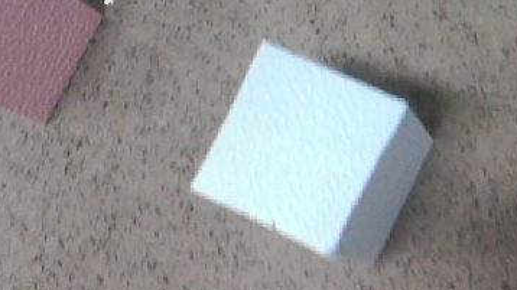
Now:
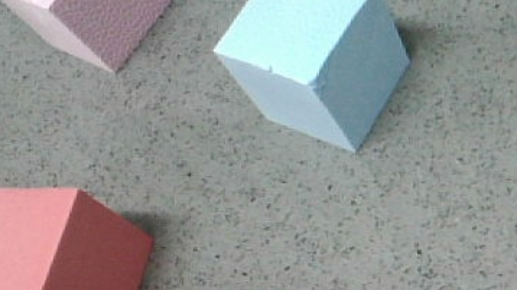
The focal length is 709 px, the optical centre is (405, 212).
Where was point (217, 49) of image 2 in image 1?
[196, 184]
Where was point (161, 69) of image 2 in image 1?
[105, 123]
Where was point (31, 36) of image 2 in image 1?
out of view
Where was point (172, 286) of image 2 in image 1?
out of view
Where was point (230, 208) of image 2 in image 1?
out of view
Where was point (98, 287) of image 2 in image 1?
out of view
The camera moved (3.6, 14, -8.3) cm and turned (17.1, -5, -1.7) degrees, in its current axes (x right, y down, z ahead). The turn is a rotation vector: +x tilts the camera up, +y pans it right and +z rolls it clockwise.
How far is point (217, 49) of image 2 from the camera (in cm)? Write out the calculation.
In image 1: (196, 184)
Lens distortion: small
Corrected for the turn = (196, 184) rotated by (-17.1, 5, 1.7) degrees = (254, 393)
Parallax in y = 393 - 49 = 344 px
Pixels from centre = 393 - 212 = 181 px
Depth = (focal length · move down - pixels from centre · move ahead) / parallax = (709 · 14 - 181 · (-8.3)) / 344 = (9926 - (-1502.3)) / 344 = 11428.3 / 344 = 33.2 cm
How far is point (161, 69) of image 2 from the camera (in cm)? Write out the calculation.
In image 1: (105, 123)
Lens distortion: small
Corrected for the turn = (105, 123) rotated by (-17.1, 5, 1.7) degrees = (174, 328)
Parallax in y = 328 - 69 = 259 px
Pixels from centre = 328 - 212 = 116 px
Depth = (focal length · move down - pixels from centre · move ahead) / parallax = (709 · 14 - 116 · (-8.3)) / 259 = (9926 - (-962.8)) / 259 = 10888.8 / 259 = 42.0 cm
